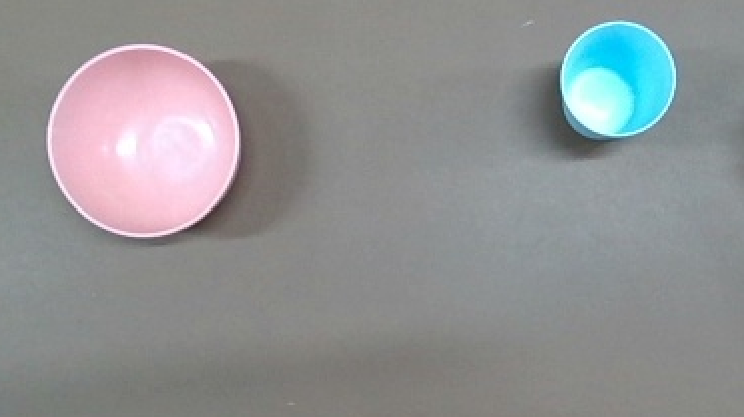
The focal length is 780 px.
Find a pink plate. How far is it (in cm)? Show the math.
Position in the image: (143, 125)
Endpoints: (49, 140), (239, 140)
Apparent size = 239 - 49 = 190 px
True size ~ 13.6 cm
Depth = focal length * true size / apparent size = 780 * 13.6 / 190 = 55.8 cm
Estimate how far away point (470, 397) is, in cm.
60.6
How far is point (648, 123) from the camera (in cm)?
55.2
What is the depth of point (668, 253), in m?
0.60
